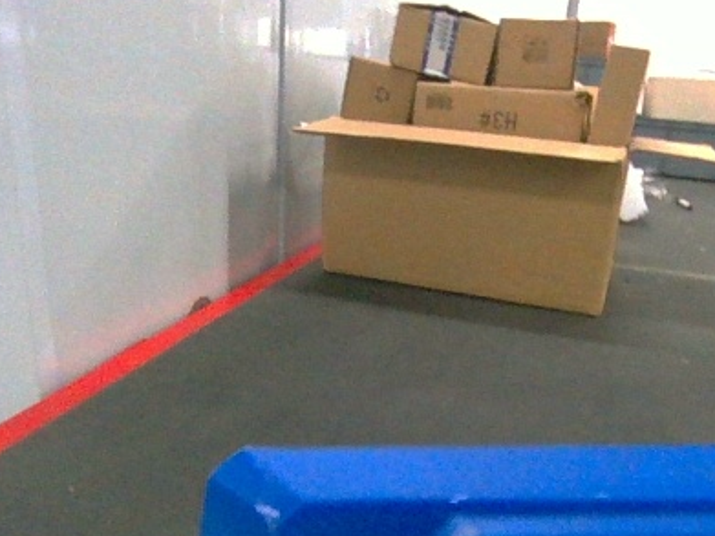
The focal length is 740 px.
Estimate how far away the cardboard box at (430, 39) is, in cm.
113.6
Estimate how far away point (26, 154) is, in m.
0.69
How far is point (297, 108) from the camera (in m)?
1.26
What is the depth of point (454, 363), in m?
0.92
